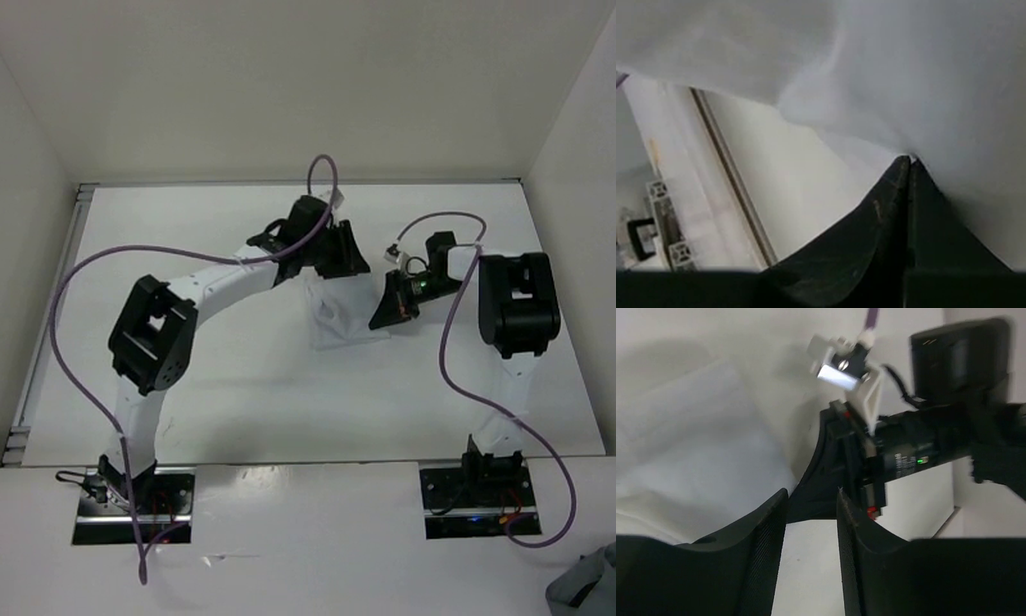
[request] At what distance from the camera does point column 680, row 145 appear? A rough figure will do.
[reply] 27 inches
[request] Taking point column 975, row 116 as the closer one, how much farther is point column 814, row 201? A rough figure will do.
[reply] 7 inches
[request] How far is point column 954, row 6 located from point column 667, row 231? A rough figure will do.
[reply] 39 inches
